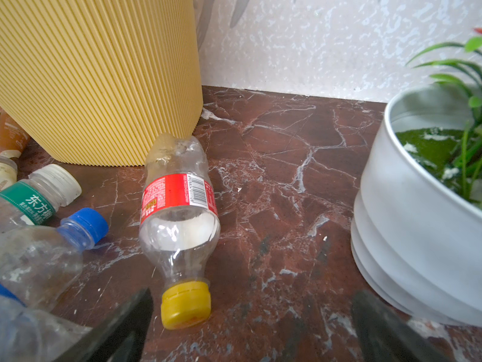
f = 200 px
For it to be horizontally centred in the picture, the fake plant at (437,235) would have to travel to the left.
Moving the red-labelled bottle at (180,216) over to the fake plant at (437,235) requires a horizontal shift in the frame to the right.
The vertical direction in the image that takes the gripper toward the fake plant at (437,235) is up.
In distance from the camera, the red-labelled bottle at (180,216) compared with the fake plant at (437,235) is farther.
